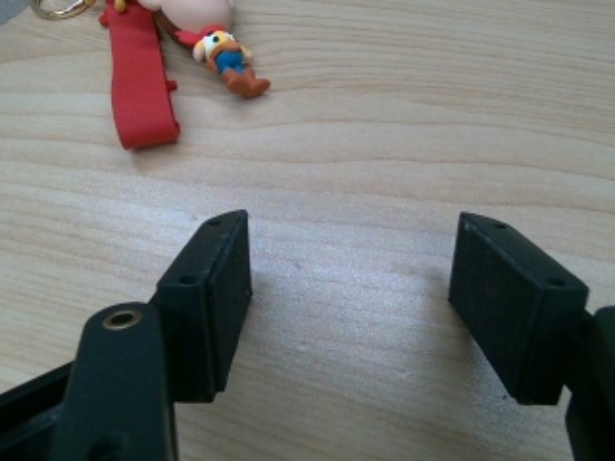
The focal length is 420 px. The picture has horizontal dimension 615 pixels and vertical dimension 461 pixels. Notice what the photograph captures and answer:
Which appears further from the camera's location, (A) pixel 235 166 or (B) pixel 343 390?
(A) pixel 235 166

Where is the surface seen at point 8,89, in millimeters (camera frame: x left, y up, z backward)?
(104, 49, -148)

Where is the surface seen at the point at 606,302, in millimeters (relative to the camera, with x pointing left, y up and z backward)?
(-80, -19, -109)

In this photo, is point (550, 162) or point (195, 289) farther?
point (550, 162)

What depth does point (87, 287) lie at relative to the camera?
0.111 m

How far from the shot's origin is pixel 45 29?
0.536ft

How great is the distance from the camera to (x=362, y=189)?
12.6cm

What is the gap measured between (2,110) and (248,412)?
0.426 feet

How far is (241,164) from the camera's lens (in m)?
0.131

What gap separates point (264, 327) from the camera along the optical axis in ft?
0.348

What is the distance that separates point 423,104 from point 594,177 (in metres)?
0.059

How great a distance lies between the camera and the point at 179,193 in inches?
4.95

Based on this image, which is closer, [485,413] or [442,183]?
[485,413]

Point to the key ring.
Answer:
(143,79)

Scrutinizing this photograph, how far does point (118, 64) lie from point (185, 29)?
0.082ft

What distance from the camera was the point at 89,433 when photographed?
0.045 metres

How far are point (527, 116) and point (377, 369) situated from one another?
101 millimetres

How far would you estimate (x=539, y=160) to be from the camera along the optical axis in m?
0.131
